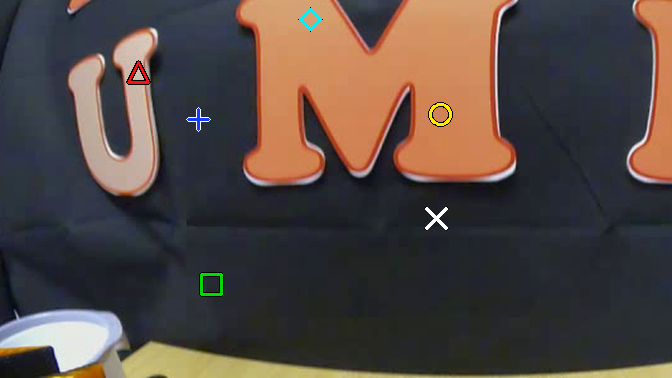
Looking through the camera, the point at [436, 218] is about 0.420 meters away.
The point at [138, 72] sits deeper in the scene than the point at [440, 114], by 0.094 meters.
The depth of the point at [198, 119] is 0.473 meters.
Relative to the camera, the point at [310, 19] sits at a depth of 0.403 meters.
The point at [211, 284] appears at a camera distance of 0.537 meters.
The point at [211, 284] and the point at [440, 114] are 0.392 meters apart.
